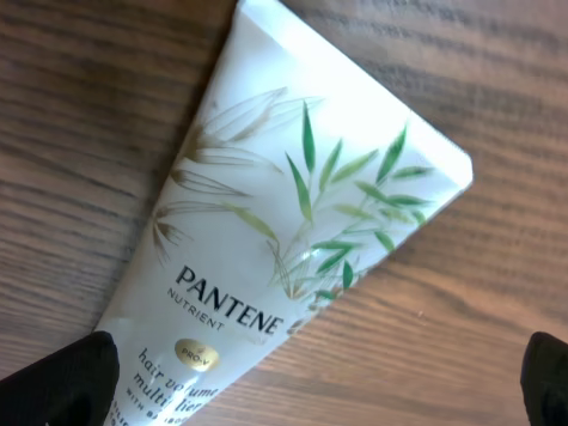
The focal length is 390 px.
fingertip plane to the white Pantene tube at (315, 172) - 2.5 cm
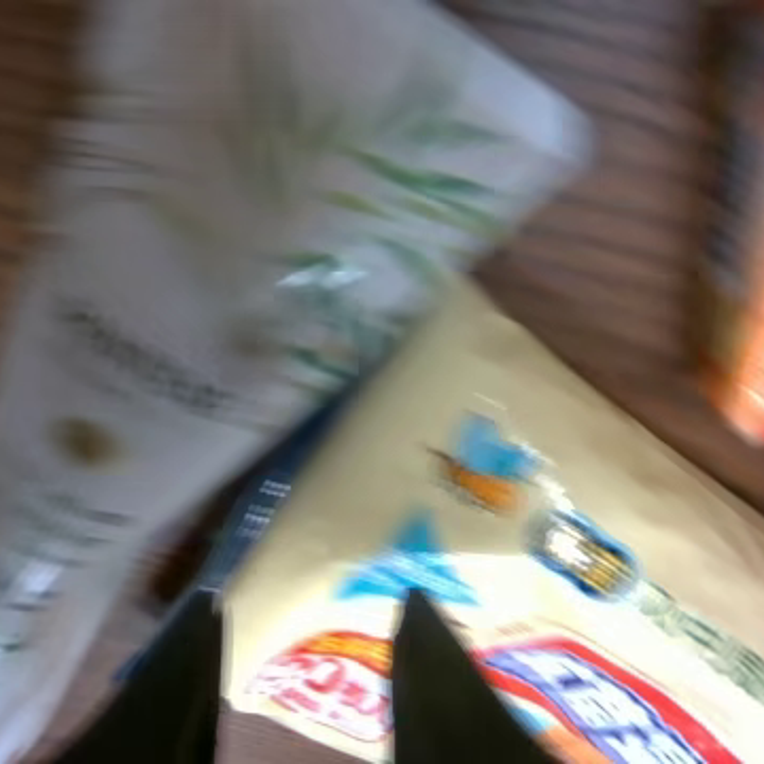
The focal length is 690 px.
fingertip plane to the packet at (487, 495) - 4.0 cm
